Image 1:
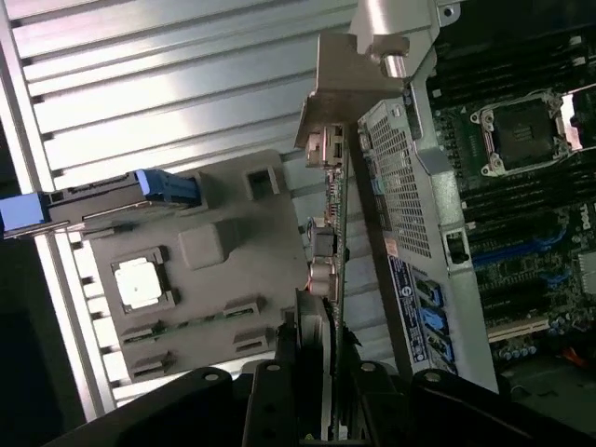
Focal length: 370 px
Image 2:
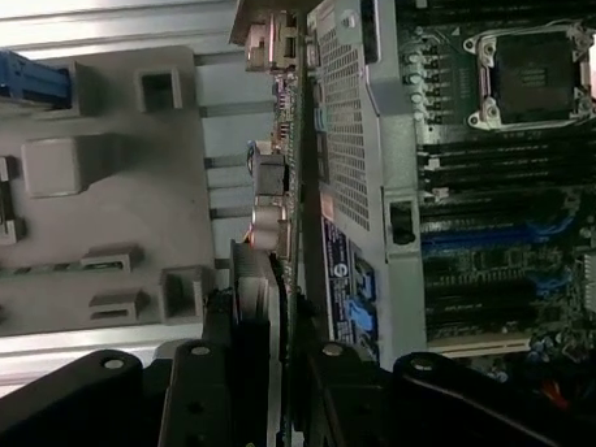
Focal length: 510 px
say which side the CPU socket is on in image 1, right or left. right
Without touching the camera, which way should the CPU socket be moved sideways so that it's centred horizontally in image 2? left
